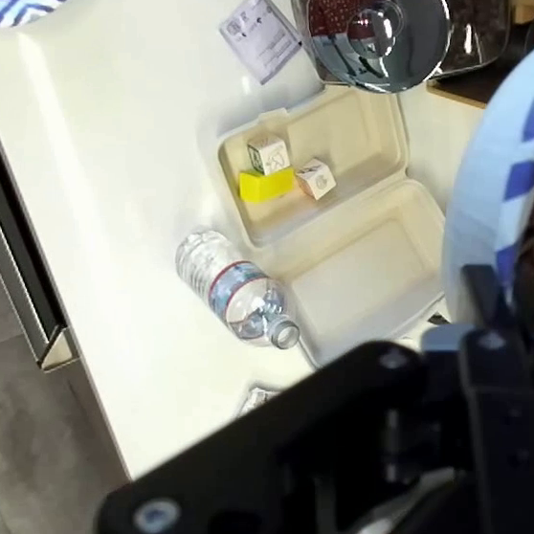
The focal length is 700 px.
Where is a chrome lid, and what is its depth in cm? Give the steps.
Pixel: (375, 9)
Edge pixels: (306, 20), (448, 20)
Size in the image = 448 - 306 = 142 px
True size ≈ 12.5 cm
Distance = focal length × true size / size in the image = 700 × 12.5 / 142 = 61.6 cm
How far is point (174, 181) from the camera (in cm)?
71.4
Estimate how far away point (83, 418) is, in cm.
174.1
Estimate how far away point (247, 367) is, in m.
0.854
